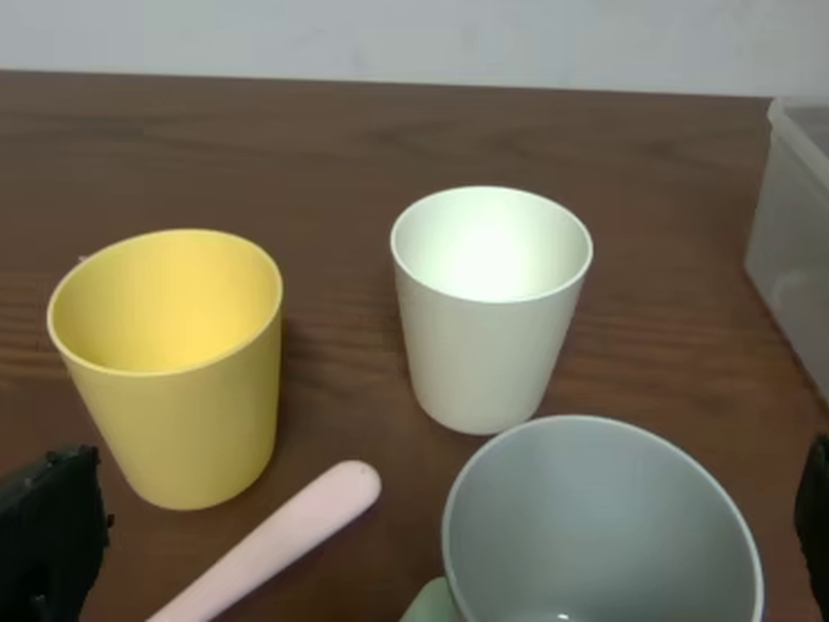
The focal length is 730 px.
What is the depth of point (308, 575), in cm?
25.3
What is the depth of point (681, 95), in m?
0.601
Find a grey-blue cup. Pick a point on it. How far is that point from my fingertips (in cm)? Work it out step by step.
Where the fingertips would meet: at (429, 477), depth ≈ 9.5 cm
Grey-blue cup: at (594, 524), depth ≈ 21.8 cm
Ahead = object depth − fingertip depth = 21.8 − 9.5 = 12.3 cm
Right of the fingertips ≈ 4.8 cm
Down from the fingertips ≈ 5.8 cm
Distance = √(ahead² + right² + down²) = √(12.3² + 4.8² + 5.8²) = 14.4 cm
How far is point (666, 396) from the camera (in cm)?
33.0
